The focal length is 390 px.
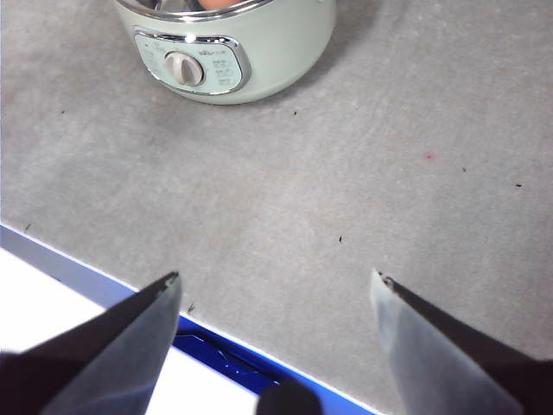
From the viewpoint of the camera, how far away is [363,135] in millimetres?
435

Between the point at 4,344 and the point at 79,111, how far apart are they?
278mm

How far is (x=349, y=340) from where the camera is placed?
350 millimetres

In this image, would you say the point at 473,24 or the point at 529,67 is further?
the point at 473,24

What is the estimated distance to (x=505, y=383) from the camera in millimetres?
71

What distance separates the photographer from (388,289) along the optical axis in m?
0.118

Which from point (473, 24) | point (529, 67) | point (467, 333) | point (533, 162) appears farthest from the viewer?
point (473, 24)

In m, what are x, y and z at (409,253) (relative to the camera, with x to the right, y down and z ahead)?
(0.121, 0.046, 0.374)

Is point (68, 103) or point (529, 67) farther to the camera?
point (68, 103)

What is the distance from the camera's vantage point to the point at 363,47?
486 mm

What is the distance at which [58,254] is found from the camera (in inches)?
16.33

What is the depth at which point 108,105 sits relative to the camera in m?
0.491

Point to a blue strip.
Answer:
(96, 277)

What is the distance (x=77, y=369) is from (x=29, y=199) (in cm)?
45.1

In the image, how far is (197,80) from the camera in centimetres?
39.6

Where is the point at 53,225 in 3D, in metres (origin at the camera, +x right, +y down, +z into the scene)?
(-0.253, 0.021, 0.430)

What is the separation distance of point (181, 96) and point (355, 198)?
0.253m

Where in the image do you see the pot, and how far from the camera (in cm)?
(276, 47), 39.1 cm

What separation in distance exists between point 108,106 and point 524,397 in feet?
1.712
